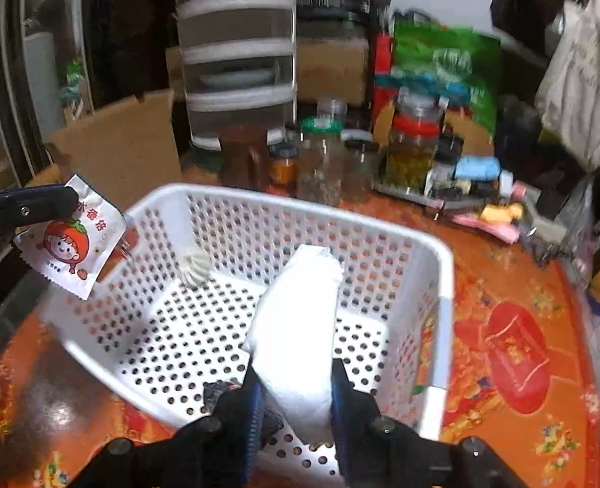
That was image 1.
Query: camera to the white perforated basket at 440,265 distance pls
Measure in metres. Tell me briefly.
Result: Around 0.218 m.
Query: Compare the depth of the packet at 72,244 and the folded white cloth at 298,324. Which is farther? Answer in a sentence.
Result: The packet is more distant.
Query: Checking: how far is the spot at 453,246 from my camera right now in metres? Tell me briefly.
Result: Maybe 0.440 m.
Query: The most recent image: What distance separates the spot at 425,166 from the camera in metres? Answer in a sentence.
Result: It's roughly 0.508 m from the lens.
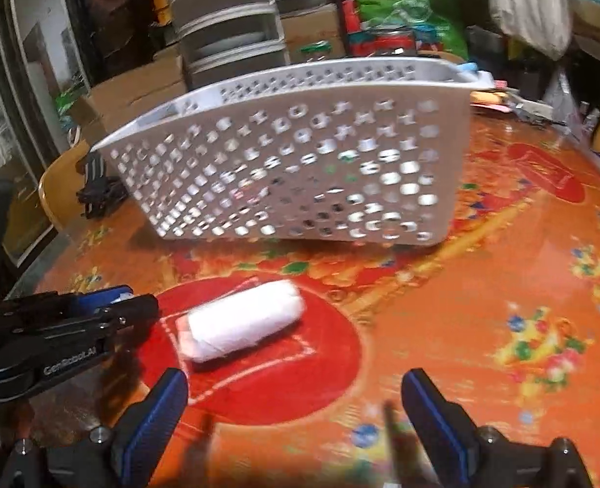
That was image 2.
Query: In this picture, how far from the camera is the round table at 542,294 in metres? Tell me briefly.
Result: Roughly 0.160 m.
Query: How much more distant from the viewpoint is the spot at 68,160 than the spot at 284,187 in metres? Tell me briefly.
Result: Estimated 0.354 m.
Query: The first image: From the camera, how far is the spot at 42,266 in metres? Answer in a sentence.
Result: The camera is 0.140 m from the spot at 42,266.
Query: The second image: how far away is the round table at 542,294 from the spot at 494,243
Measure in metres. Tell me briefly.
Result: About 0.061 m.
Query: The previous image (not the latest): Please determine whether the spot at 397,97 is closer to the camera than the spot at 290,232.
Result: no
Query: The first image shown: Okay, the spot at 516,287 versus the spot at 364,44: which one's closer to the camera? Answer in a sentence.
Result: I'd say the spot at 516,287.
